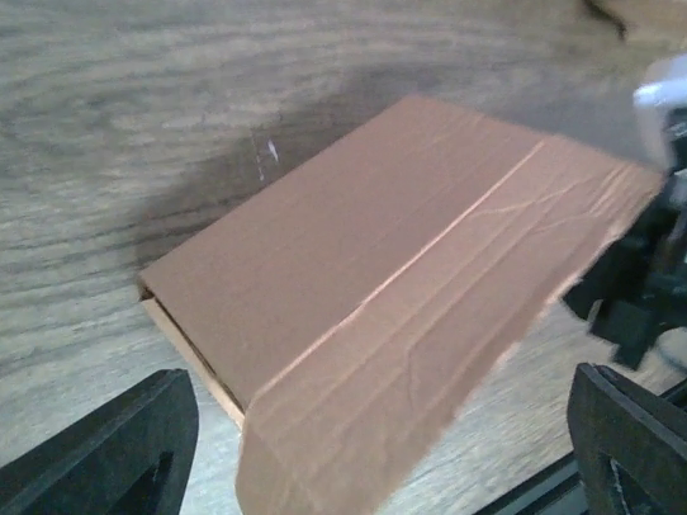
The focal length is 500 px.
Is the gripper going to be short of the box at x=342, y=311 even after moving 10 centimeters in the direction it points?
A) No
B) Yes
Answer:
A
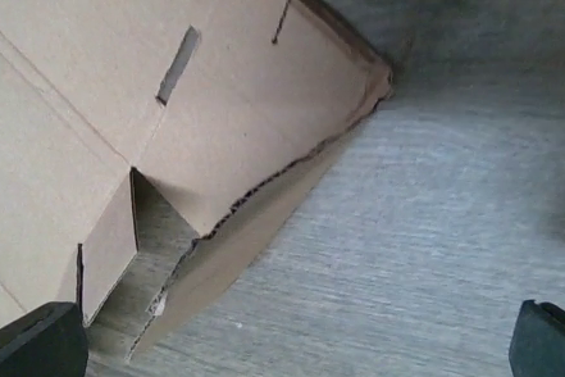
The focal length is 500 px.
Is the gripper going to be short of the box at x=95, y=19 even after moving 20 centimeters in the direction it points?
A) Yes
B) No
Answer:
B
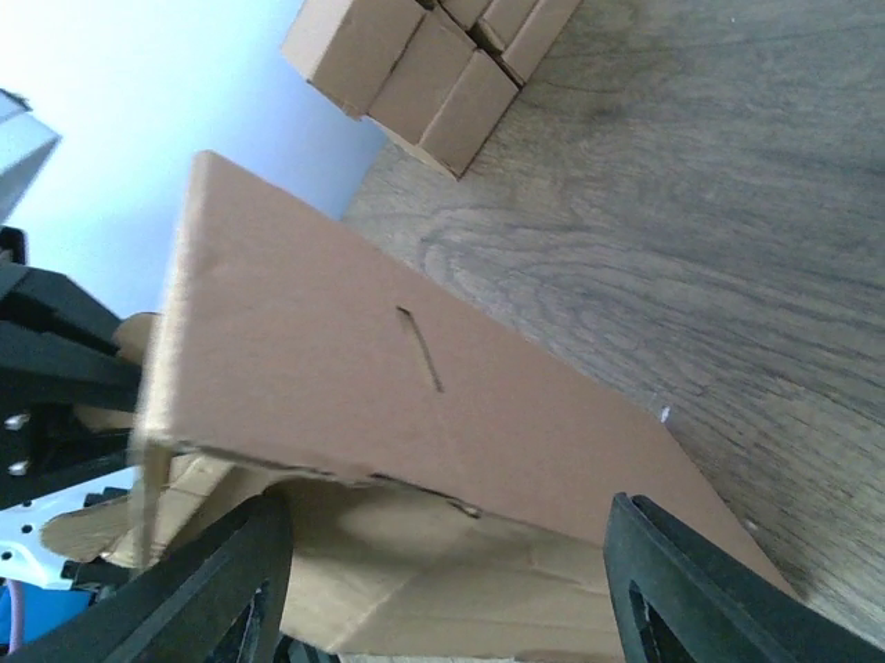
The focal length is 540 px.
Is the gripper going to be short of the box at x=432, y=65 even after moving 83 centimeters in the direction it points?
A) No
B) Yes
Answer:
A
